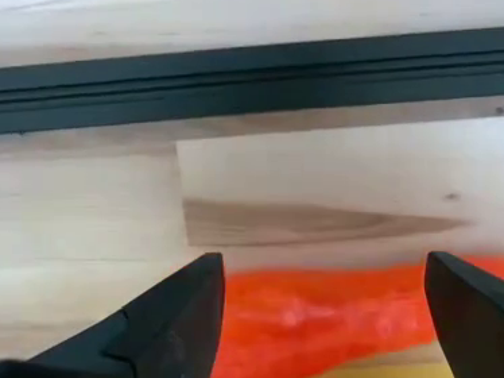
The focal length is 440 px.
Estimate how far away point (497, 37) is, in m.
0.133
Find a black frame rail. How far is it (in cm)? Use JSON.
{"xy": [280, 81], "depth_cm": 13.6}
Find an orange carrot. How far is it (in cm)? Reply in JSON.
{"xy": [390, 317], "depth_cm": 15.5}
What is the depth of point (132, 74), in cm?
13.8
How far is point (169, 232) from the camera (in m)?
0.164
